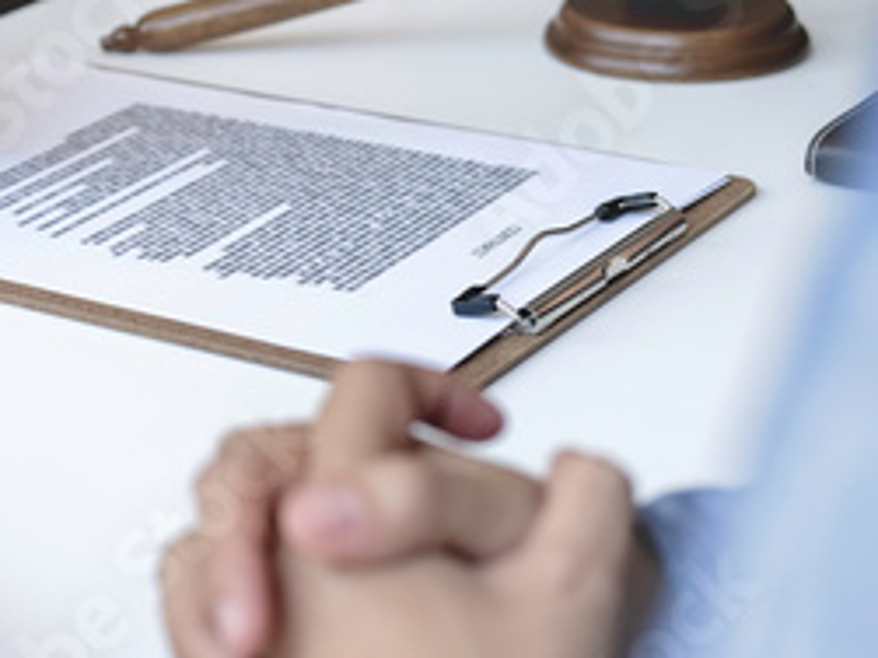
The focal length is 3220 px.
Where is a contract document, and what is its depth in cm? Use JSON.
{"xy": [208, 211], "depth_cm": 98.8}
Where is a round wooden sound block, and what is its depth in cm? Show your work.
Location: (676, 36)
Edge pixels: (547, 33), (802, 36)
Apparent size = √((802 - 547)² + (36 - 33)²) = 255 px
Physical size ≈ 9.1 cm
Depth = focal length · physical size / apparent size = 3220 · 9.1 / 255 = 114.9 cm
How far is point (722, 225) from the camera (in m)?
0.989
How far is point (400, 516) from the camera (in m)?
0.625
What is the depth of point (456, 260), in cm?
94.1
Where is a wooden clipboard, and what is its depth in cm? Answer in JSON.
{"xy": [215, 337], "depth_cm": 89.7}
